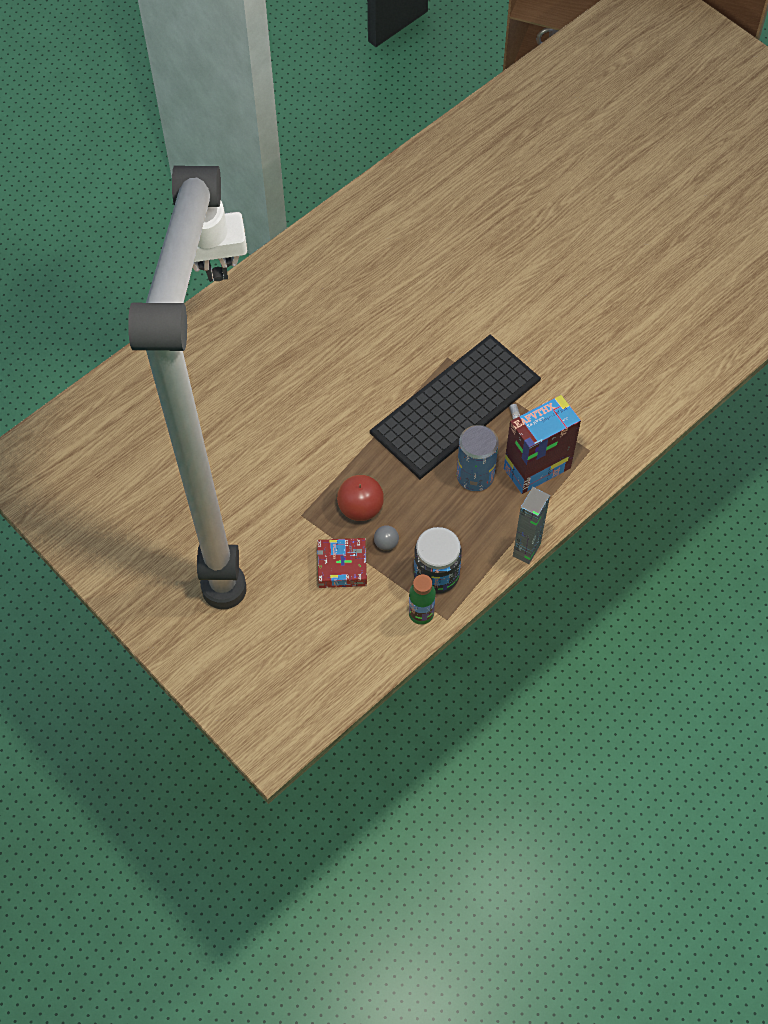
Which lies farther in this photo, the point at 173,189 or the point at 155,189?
the point at 155,189

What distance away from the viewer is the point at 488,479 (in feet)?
8.62

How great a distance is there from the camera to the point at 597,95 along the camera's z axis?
3081 millimetres

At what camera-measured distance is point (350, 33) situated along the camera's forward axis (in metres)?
4.29

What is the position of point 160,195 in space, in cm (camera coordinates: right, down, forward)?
(-58.9, -83.4, 401.9)

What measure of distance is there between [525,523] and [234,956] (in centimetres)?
120.7

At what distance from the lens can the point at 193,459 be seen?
82.81 inches

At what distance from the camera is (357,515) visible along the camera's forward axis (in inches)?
101.69

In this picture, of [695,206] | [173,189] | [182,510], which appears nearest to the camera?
[173,189]

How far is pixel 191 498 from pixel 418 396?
641 millimetres

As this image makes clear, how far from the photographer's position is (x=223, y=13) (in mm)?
3179

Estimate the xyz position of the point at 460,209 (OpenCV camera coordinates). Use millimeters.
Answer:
(148, -584, 2947)

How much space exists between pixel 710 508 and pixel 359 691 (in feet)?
4.57

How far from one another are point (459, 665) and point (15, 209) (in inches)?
67.47

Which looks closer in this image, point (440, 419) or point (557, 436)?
point (557, 436)

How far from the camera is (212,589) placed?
2532 millimetres

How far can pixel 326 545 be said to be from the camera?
2.58 m
